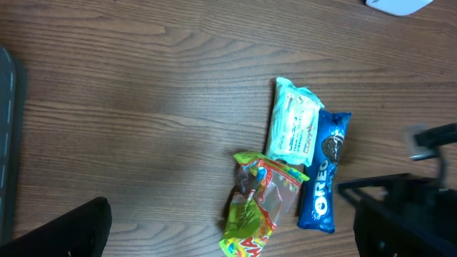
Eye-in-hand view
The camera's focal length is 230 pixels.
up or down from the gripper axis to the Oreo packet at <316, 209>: Down.
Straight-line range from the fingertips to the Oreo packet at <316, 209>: 30.3 cm.
